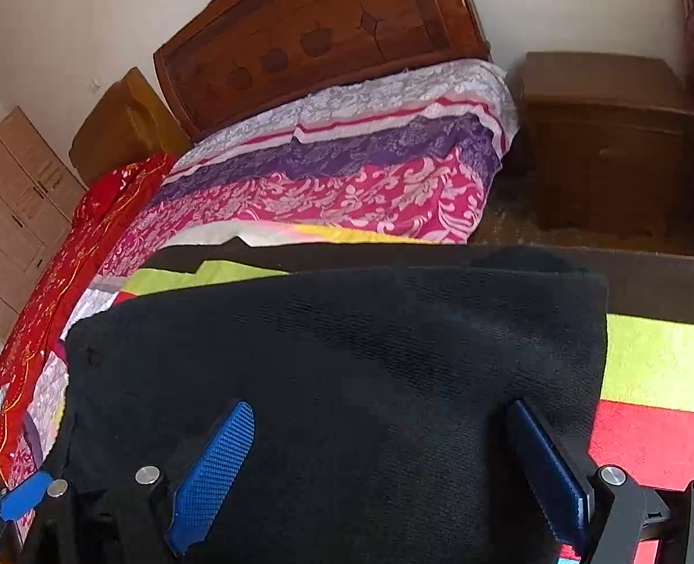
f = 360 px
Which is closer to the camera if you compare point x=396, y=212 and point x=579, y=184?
Between point x=396, y=212 and point x=579, y=184, the one more in the foreground is point x=396, y=212.

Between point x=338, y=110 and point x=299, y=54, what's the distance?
Between point x=338, y=110 and point x=299, y=54, the distance is 35.7 cm.

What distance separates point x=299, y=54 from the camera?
In this image, the depth of point x=299, y=54 is roughly 110.9 cm.

